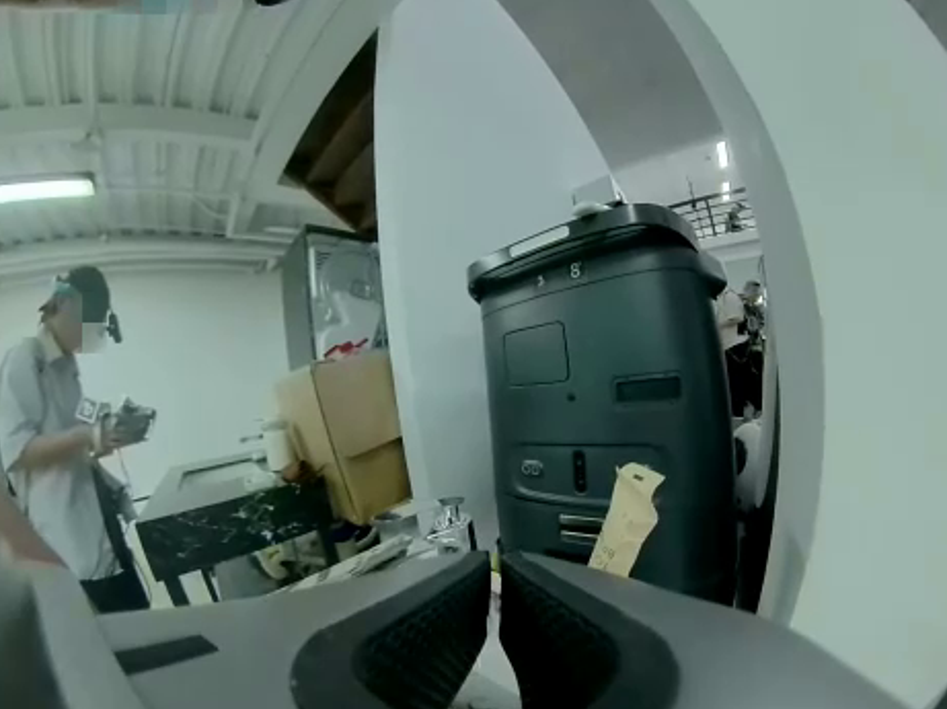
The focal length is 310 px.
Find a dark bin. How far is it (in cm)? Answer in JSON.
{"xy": [611, 399], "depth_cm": 56.0}
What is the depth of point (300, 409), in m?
0.82
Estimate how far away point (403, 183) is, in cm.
78.4
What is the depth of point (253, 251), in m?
2.23
